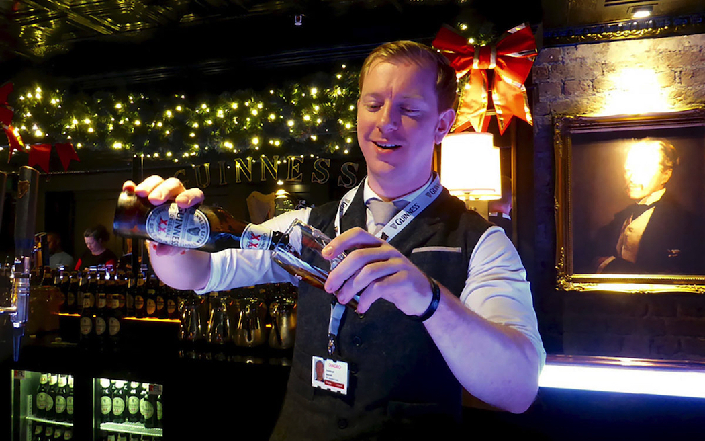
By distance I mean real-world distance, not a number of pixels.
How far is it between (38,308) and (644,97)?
4.28m

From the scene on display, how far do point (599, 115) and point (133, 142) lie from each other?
10.9ft

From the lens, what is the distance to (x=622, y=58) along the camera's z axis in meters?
3.04

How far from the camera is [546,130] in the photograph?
315cm

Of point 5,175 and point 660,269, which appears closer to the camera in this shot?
point 5,175

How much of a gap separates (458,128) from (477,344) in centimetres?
239

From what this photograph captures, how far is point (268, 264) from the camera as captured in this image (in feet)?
4.58

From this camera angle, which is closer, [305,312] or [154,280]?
[305,312]

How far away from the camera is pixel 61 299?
3.58 meters

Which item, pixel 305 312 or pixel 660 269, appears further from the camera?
pixel 660 269

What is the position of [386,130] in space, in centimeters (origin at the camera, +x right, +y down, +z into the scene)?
(8, -21, 111)

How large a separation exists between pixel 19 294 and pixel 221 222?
0.97 m

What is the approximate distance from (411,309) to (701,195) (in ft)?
9.44

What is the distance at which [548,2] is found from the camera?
274 centimetres

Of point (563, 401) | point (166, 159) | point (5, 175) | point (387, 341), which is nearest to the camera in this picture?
point (387, 341)

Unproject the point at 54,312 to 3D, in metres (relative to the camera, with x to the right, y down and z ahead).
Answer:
(-2.17, 0.67, 3.48)

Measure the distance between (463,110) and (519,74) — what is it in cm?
37

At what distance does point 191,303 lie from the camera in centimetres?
297

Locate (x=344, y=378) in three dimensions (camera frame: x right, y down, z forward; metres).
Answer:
(-0.02, 0.38, 1.15)

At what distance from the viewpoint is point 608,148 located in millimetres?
3016

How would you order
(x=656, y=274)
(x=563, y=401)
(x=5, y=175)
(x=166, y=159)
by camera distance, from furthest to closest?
(x=166, y=159)
(x=656, y=274)
(x=563, y=401)
(x=5, y=175)

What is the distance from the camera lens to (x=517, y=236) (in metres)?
3.07

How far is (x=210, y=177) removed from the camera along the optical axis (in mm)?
3846
